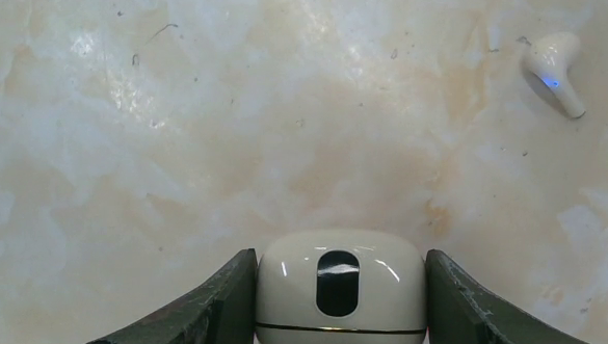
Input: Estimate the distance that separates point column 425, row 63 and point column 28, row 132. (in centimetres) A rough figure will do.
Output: about 15 centimetres
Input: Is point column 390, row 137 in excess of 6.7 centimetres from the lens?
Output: yes
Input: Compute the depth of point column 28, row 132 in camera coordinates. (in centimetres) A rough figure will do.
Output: about 18 centimetres
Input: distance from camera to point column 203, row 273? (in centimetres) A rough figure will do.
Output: about 18 centimetres
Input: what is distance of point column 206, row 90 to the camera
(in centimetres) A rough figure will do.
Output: about 17 centimetres
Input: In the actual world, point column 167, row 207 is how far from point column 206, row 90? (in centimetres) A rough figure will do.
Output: about 5 centimetres
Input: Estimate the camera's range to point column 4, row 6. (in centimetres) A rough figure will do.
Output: about 17 centimetres
